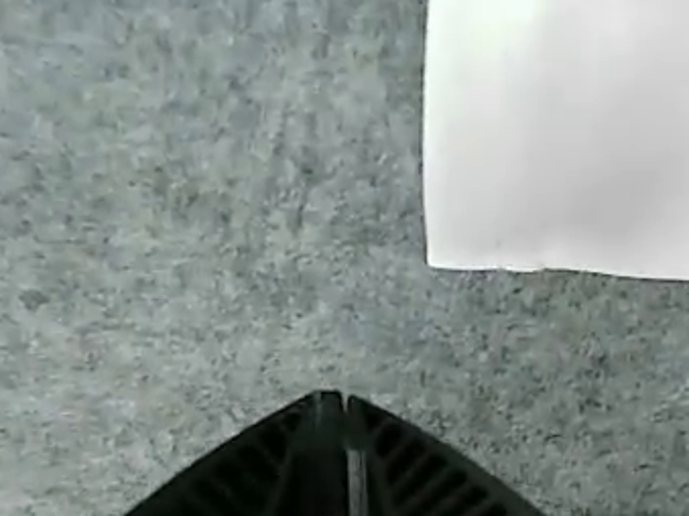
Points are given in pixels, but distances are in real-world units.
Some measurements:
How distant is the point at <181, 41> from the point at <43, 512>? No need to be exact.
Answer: They're about 11 cm apart.
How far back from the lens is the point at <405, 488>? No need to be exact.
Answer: Roughly 11 cm from the viewpoint.
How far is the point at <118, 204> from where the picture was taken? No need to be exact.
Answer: Maybe 16 cm.
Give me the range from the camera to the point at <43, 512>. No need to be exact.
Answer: About 20 cm from the camera.
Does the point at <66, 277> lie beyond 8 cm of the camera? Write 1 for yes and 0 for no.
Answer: 1
